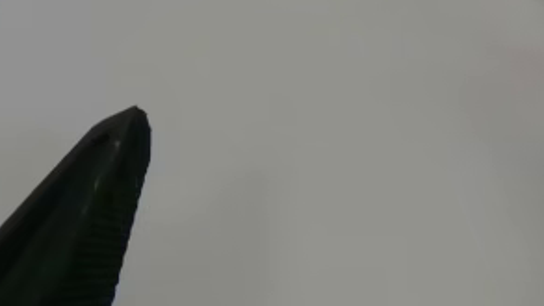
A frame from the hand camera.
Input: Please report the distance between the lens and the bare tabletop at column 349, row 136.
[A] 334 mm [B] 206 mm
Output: A
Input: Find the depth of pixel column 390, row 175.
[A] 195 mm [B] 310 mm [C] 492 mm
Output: B
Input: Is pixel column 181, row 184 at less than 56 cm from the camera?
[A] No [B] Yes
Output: B
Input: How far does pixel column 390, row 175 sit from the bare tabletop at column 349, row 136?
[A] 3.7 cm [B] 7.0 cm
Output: A
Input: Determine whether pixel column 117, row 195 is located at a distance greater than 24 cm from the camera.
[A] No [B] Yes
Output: A
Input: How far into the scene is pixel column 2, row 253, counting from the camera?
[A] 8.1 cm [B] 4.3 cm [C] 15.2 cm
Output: A
